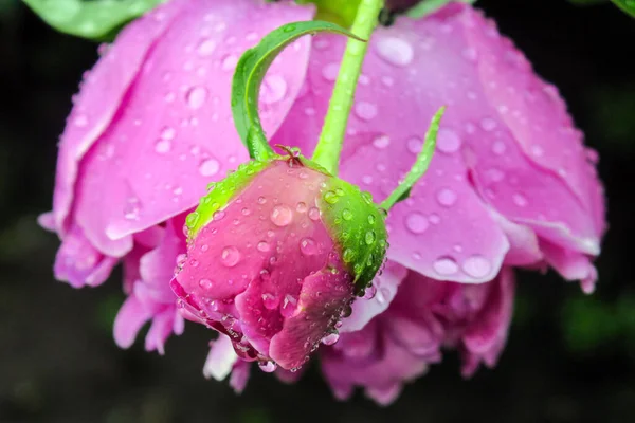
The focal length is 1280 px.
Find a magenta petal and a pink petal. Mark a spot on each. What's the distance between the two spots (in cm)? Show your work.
Magenta petal: at (490, 324), depth: about 27.5 cm
Pink petal: at (394, 146), depth: about 23.0 cm
Difference in the image plane: about 4.3 cm
Depth difference = 27.5 - 23.0 = 4.5 cm
Distance = sqrt(difference in the image plane^2 + depth difference^2) = sqrt(4.3^2 + 4.5^2) = 6.2 cm
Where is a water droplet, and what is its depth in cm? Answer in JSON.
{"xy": [395, 51], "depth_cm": 24.6}
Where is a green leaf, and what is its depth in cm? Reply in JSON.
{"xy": [255, 76], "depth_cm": 18.9}
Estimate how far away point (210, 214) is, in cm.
18.1
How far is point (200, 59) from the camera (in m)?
0.234
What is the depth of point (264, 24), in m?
0.236
